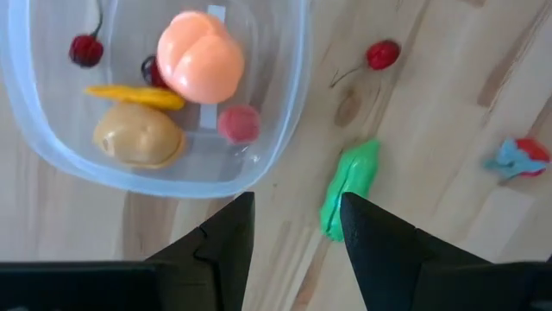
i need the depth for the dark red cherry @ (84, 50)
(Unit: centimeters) It's about 18.4 centimeters away.
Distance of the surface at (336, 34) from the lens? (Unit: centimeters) Approximately 20.1 centimeters.
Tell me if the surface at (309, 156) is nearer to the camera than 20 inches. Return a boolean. true
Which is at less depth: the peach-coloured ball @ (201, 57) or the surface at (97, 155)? The peach-coloured ball @ (201, 57) is closer.
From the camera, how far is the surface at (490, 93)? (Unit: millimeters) It's 220 millimeters away.
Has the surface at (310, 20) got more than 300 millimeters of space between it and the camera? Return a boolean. false
